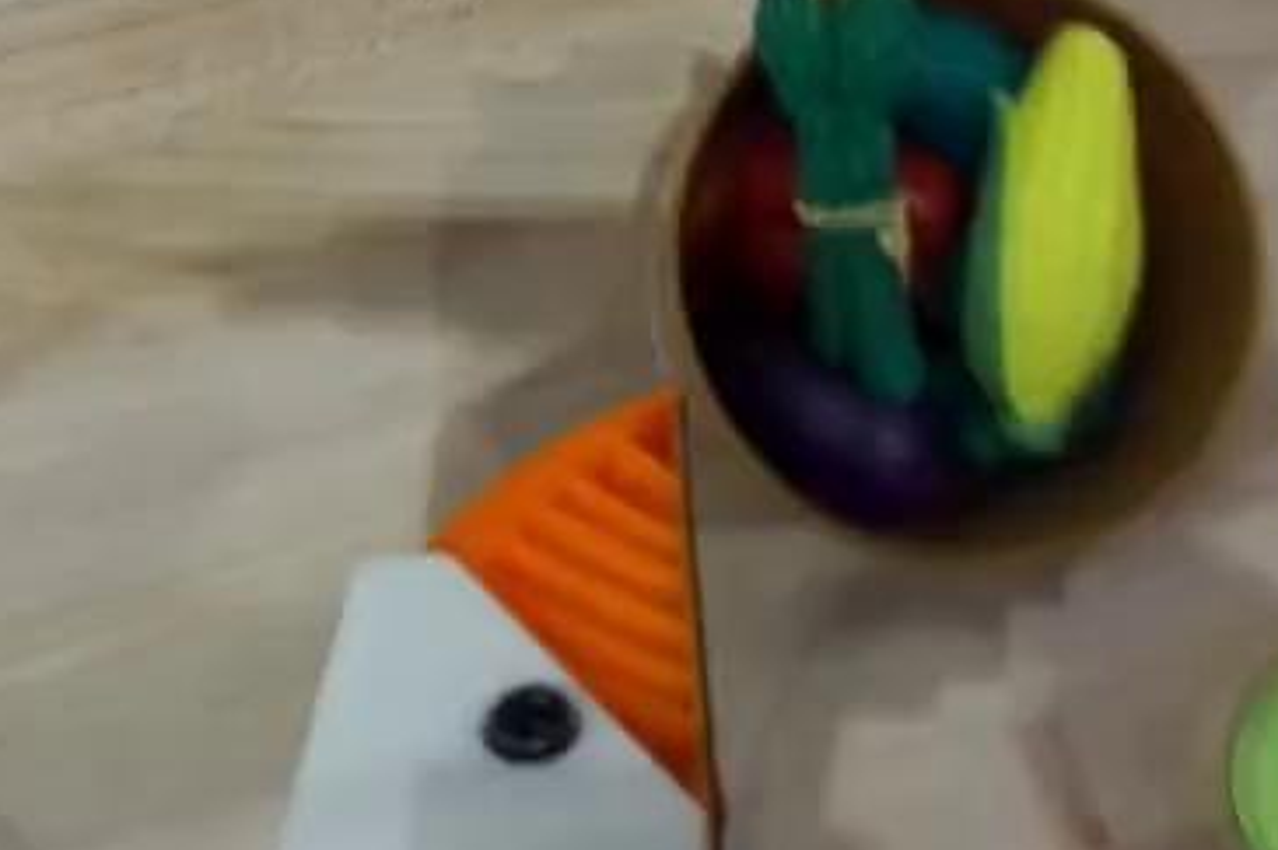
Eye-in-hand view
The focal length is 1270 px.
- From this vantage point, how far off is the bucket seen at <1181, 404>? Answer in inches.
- about 12 in
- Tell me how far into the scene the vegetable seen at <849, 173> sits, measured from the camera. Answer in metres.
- about 0.31 m
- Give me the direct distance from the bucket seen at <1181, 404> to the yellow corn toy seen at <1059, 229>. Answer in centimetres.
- about 7 cm
